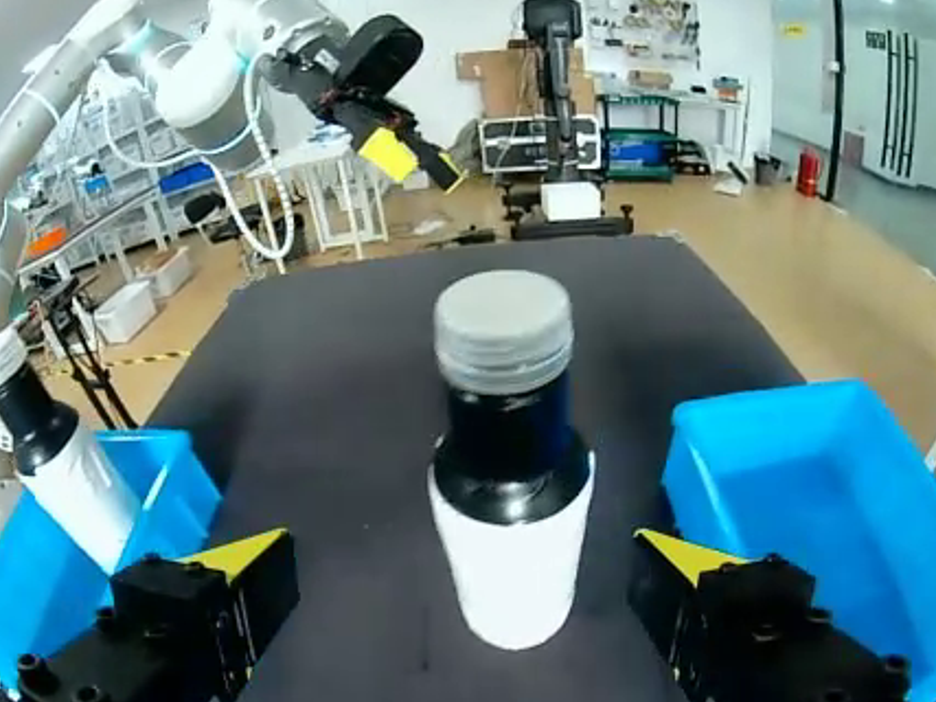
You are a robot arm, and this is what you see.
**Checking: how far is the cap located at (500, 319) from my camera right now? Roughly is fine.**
129 millimetres

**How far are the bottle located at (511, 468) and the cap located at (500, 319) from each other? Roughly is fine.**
50 millimetres

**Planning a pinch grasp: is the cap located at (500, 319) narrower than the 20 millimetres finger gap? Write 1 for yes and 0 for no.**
0

